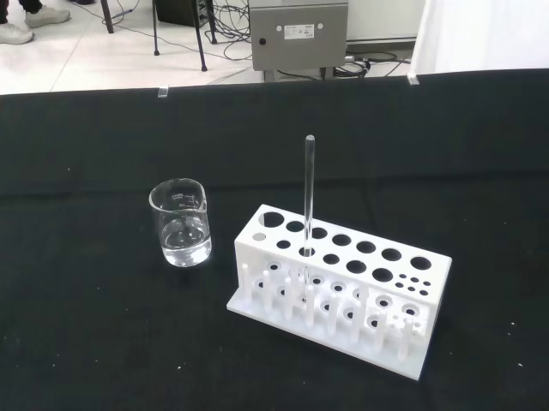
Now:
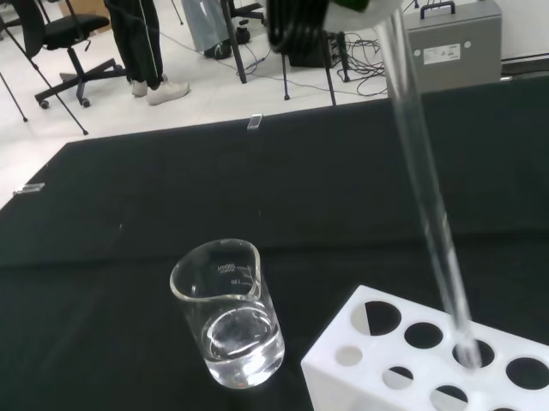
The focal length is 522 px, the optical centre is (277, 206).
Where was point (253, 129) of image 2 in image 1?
[163, 98]
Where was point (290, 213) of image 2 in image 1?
[203, 164]
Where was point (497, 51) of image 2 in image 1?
[343, 34]
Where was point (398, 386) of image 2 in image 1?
[284, 248]
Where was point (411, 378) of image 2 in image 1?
[289, 244]
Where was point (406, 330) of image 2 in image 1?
[286, 225]
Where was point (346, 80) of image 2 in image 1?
[214, 42]
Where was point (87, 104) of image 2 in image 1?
out of view
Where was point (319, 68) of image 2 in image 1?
[187, 27]
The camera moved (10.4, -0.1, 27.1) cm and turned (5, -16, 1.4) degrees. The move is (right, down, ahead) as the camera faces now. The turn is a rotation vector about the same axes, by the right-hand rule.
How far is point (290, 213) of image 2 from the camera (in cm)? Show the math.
Match in image 1: (203, 164)
Lens distortion: small
Without the rotation = (203, 164) rotated by (-5, 16, -1.4) degrees = (349, 210)
Shift in x = 349 - 290 = 59 px
Pixels from centre = 349 - 277 = 72 px
Depth = (focal length * move right - pixels from centre * move ahead) / shift = (522 * 10.4 - 72 * 27.1) / 59 = (5428.8 - 1951.2) / 59 = 3477.6 / 59 = 58.9 cm
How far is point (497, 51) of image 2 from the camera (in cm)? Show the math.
Match in image 1: (343, 34)
Lens distortion: small
Without the rotation = (343, 34) rotated by (-5, 16, -1.4) degrees = (493, 69)
Shift in y = 69 - 51 = 18 px
Pixels from centre = 69 - 206 = -137 px
Depth = (focal length * move down - pixels from centre * move ahead) / shift = (522 * (-0.1) - (-137) * 27.1) / 18 = (-52.2 - (-3712.7)) / 18 = 3660.5 / 18 = 203.4 cm
